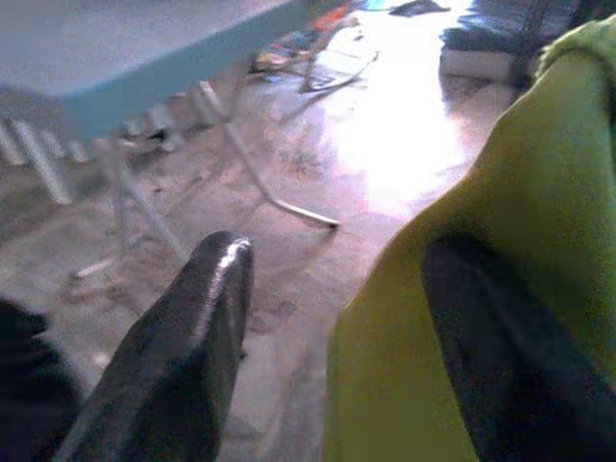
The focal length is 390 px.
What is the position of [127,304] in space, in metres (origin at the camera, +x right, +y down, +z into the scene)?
(-0.493, 0.197, 1.040)

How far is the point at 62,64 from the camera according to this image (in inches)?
15.63

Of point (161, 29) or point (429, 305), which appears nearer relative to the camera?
point (429, 305)

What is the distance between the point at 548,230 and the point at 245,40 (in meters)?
0.496

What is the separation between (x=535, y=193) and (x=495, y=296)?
26 millimetres

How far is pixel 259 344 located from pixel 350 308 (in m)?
0.877

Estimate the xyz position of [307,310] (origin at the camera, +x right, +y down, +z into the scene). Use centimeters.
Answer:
(-1.5, 20.7, 101.9)

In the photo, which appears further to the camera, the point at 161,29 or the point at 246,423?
the point at 246,423

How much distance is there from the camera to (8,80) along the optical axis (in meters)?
0.369

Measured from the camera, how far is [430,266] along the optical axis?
3.64 inches

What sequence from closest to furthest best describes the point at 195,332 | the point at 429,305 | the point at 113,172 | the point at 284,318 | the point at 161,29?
the point at 195,332, the point at 429,305, the point at 161,29, the point at 113,172, the point at 284,318

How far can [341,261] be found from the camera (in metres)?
1.132

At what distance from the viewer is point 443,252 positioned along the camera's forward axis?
88 mm

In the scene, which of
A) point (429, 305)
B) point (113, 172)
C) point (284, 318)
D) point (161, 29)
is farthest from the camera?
point (284, 318)

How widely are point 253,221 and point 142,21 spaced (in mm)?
792

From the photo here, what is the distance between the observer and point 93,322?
0.998 meters

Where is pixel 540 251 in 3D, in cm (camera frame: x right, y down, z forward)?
(4.7, 0.4, 8.1)

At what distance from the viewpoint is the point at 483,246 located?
0.086 meters

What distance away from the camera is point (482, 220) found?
0.087 metres

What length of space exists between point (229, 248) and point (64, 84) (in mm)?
365

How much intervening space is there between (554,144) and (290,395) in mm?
892

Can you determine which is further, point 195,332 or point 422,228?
point 422,228

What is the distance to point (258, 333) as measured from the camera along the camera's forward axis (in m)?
0.976
